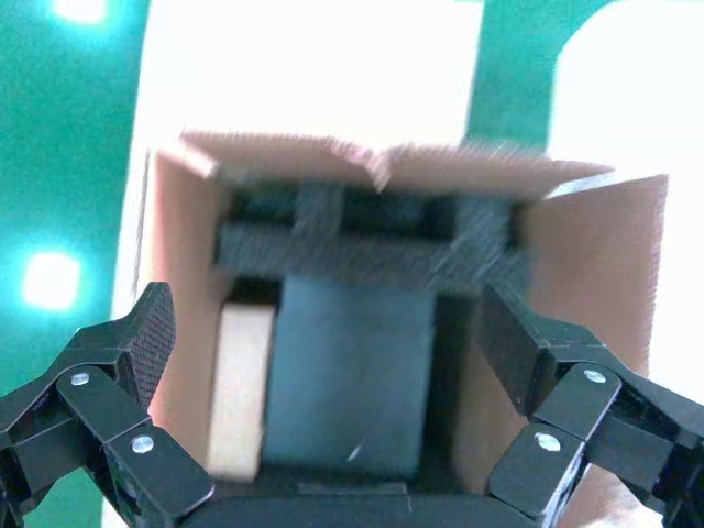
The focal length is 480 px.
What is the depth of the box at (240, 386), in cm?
47.5
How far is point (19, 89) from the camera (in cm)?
49.9
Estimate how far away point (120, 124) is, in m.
0.489
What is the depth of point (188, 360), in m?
0.387
